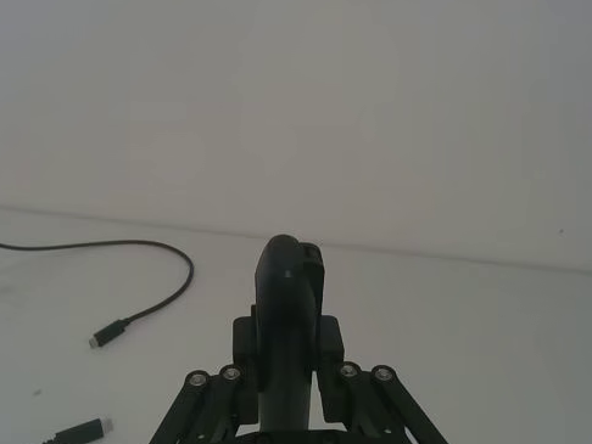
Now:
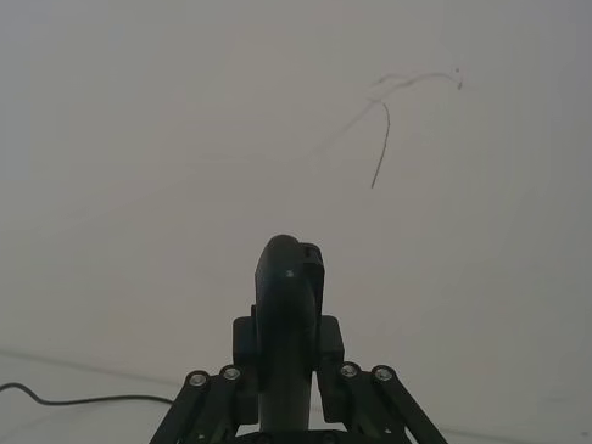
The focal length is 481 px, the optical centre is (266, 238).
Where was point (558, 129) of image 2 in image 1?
out of view
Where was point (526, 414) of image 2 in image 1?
[581, 239]
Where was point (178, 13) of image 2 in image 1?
out of view
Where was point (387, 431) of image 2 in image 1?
on the gripper
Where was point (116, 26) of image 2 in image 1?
out of view
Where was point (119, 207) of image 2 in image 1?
[94, 27]
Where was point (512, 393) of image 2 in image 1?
[565, 216]
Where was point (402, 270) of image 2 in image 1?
[432, 74]
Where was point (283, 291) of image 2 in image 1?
moved
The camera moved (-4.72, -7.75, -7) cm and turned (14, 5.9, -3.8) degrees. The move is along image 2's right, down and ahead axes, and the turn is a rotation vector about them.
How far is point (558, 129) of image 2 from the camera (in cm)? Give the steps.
In image 1: out of view, so can't triangulate
Depth ≈ 55.6 cm
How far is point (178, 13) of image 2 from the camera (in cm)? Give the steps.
In image 1: out of view, so can't triangulate
Depth ≈ 55.0 cm
